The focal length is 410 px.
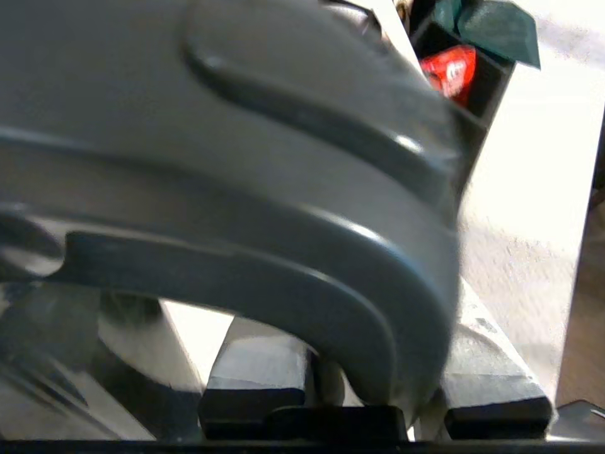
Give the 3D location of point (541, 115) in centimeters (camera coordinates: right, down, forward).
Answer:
(25.4, -11.9, 42.7)

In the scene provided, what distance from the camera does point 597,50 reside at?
509 millimetres

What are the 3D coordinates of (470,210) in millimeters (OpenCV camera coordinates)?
(142, -14, 342)

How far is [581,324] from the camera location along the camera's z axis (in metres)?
1.292

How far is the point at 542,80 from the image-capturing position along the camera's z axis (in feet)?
1.521

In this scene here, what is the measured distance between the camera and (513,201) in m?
0.353

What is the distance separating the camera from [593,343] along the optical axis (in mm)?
1258

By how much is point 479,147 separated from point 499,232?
72 millimetres

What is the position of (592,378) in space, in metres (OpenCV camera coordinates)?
(0.878, 0.457, 1.200)

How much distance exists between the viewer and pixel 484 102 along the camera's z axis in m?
0.328

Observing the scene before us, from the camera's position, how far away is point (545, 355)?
0.909 feet

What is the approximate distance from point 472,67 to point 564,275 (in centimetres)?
18.6

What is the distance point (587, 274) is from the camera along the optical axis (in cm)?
138.3

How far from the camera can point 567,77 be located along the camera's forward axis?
1.542 feet

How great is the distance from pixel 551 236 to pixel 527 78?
22.5cm
